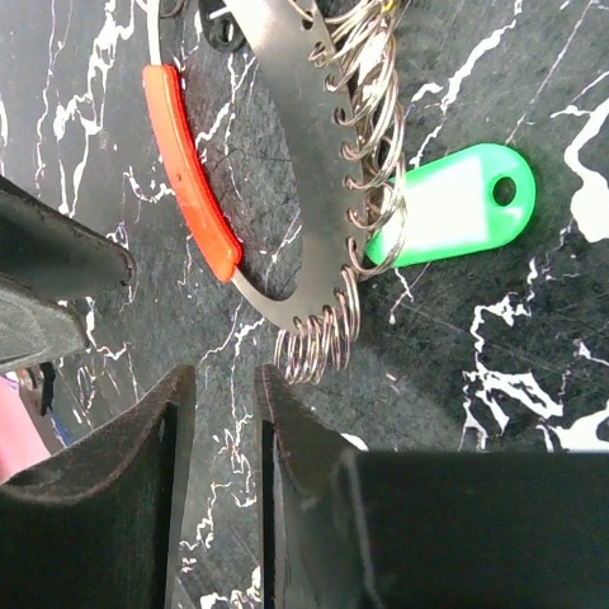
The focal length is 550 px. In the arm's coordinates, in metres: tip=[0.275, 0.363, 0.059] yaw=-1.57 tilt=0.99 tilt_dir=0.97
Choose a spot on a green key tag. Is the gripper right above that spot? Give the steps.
Green key tag: pixel (471, 190)
Spot straight below the gripper: (320, 336)
Error right in the picture ≈ 0.046 m
Error up in the picture ≈ 0.052 m
Picture right, in the arm's axes = (cos(yaw), sin(yaw)) = (cos(-1.57), sin(-1.57)) = (0.001, -1.000)
Picture up, in the arm's axes = (-sin(yaw), cos(yaw)) = (1.000, 0.001)
Move = error right × picture right + error up × picture up = 0.046 × (0.001, -1.000) + 0.052 × (1.000, 0.001) = (0.052, -0.046) m
Target = tip + move = (0.275, 0.363) + (0.052, -0.046) = (0.327, 0.317) m
Distance to move = √(0.052² + (-0.046)²) = 0.069 m
Lined up (within 0.02 m)? 0.069 ≥ 0.02, so no
